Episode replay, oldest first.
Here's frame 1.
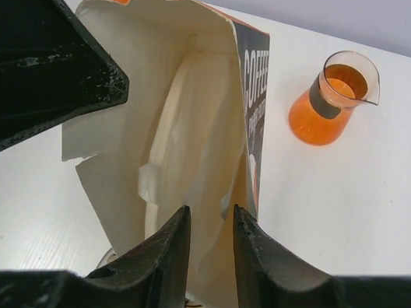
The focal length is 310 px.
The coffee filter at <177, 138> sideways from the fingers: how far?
I'd say 0.7 in left.

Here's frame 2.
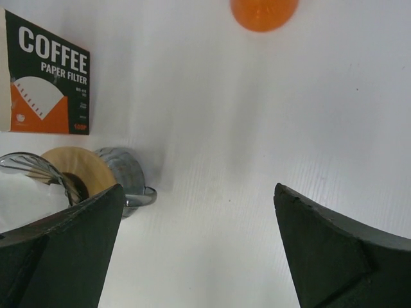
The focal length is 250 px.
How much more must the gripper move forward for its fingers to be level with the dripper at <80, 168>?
3.5 in more.

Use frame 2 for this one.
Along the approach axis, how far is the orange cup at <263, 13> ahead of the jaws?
Something like 10.9 in.

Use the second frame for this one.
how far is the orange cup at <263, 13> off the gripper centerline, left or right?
3.2 in right, more or less.

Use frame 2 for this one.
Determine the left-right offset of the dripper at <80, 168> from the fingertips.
Roughly 5.3 in left.

